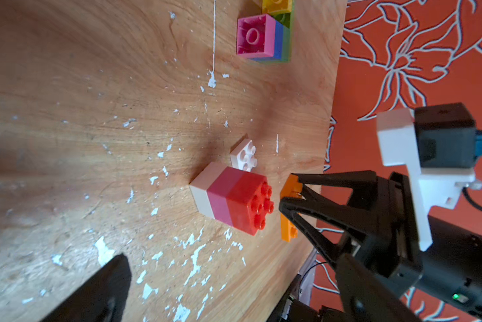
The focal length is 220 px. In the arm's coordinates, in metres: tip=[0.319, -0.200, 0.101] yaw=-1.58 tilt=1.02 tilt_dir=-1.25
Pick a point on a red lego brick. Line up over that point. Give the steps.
Red lego brick: at (249, 201)
Spot straight below the gripper: (122, 211)
Gap right in the image ~ 0.060 m
Gap up in the image ~ -0.003 m
Image right, in the arm's axes = (cos(yaw), sin(yaw)) = (cos(-1.58), sin(-1.58)) = (-0.009, -1.000)
Image up, in the arm's axes = (-sin(yaw), cos(yaw)) = (1.000, -0.009)
Move = gap right * image right + gap up * image up = 0.060 * (-0.009, -1.000) + (-0.003) * (1.000, -0.009) = (-0.004, -0.060) m
New position = tip + move = (0.319, -0.200) + (-0.004, -0.060) = (0.315, -0.260) m
Distance to move = sqrt((-0.004)**2 + (-0.060)**2) = 0.060 m
Lined up before the move (within 0.02 m)? 0.060 >= 0.02, so no
